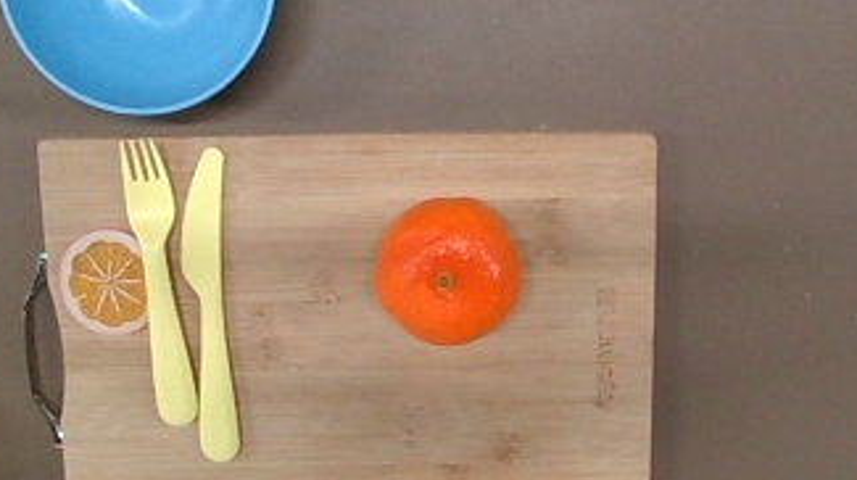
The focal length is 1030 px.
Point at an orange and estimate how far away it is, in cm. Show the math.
Position in the image: (452, 267)
Edge pixels: (375, 271), (520, 271)
Span in pixels = 520 − 375 = 145 px
Physical span ≈ 7.1 cm
Distance = focal length × physical span ÷ span in pixels = 1030 × 7.1 ÷ 145 = 50.4 cm
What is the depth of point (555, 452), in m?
0.57
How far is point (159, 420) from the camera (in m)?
0.57
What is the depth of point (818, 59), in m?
0.55
